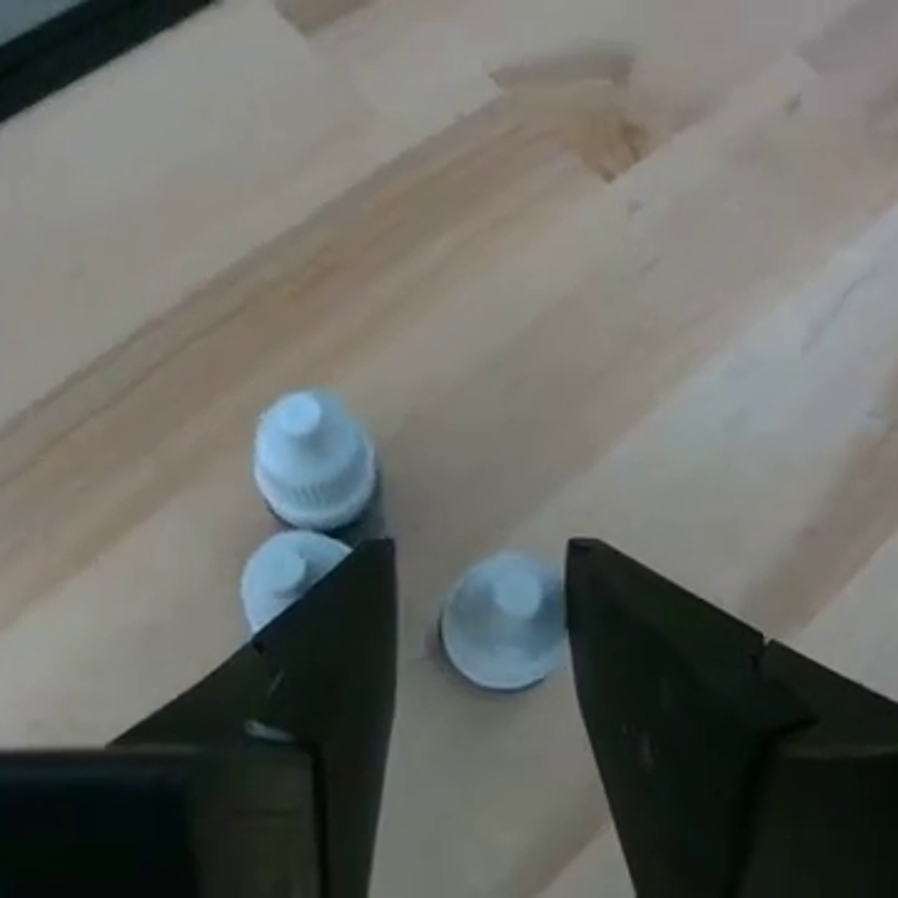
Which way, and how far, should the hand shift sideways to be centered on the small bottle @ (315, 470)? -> 2.4 cm to the left
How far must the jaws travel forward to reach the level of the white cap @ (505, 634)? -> about 0.8 cm
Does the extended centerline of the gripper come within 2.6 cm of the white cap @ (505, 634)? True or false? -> true
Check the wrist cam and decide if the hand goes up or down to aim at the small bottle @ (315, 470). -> up
